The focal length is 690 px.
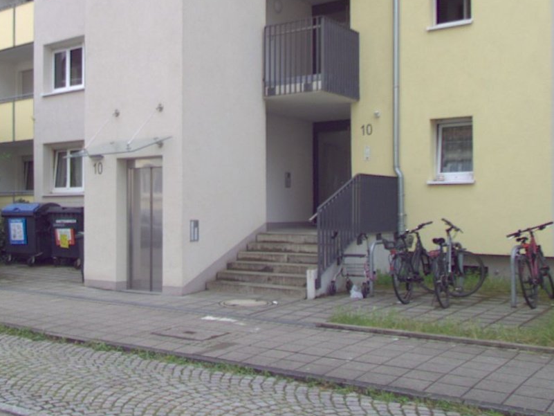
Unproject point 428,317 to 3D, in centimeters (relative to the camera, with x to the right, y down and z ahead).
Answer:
(183, 131, 903)

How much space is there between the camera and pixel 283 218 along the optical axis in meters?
15.8

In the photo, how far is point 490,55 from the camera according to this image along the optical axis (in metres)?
12.6

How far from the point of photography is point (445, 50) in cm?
1293

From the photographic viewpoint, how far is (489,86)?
496 inches

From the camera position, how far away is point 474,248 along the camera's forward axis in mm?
12687

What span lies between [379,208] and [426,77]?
2560 millimetres

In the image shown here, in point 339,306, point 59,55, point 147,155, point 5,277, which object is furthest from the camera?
point 59,55

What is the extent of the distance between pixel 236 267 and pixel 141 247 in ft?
5.45

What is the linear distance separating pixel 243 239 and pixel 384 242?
8.59 feet

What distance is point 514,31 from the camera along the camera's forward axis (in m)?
12.4

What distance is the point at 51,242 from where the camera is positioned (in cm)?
1509

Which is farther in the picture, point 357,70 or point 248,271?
point 357,70

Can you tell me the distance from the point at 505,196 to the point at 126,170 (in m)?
6.45

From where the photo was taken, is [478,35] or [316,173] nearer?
[478,35]

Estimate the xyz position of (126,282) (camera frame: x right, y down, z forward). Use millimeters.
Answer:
(-2630, 1281, 11874)

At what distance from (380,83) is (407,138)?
1.15 meters

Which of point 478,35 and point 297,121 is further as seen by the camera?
point 297,121

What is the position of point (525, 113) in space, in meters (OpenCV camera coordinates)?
(4.05, -1.54, 12.29)

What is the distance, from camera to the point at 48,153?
61.9 ft

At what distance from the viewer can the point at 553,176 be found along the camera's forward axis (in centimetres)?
1209

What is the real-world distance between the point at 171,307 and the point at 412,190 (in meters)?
5.42

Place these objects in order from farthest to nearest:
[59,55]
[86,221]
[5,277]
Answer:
[59,55], [86,221], [5,277]
